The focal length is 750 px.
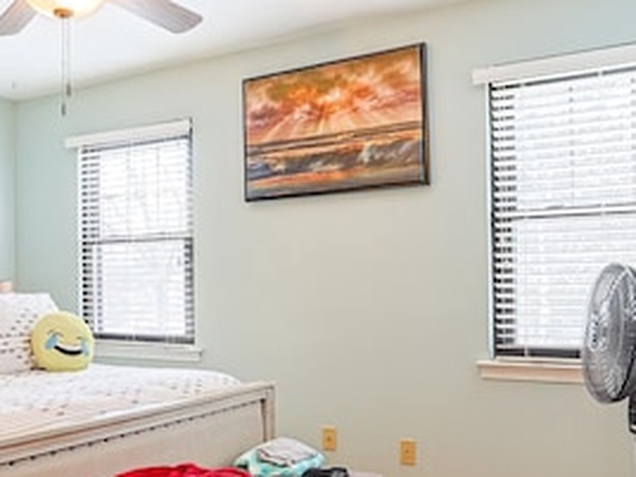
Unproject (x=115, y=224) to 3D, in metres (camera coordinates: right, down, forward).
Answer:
(-1.23, -0.09, 4.40)

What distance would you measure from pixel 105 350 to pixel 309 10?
7.43 feet

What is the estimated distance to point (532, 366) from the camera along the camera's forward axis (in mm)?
3322

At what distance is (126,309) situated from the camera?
14.3 ft

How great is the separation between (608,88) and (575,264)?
0.72 m

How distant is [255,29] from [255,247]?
1.09 meters

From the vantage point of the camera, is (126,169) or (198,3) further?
(126,169)

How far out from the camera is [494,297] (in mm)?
3457

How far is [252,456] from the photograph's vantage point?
2778mm

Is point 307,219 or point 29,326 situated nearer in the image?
point 29,326

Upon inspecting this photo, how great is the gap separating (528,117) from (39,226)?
2.95 meters

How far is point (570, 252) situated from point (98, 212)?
2625 mm

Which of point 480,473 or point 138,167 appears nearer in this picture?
point 480,473

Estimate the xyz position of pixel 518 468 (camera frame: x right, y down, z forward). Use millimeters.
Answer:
(830, 991, 3335)

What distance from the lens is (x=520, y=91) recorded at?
348 centimetres

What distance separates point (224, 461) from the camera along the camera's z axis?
2.80 m

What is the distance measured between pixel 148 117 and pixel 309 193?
1154mm

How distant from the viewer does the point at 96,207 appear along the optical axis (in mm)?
4473

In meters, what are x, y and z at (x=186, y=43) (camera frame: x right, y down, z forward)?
(-0.70, -1.01, 3.92)

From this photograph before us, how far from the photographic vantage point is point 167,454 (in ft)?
8.13

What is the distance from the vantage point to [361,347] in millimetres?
3655
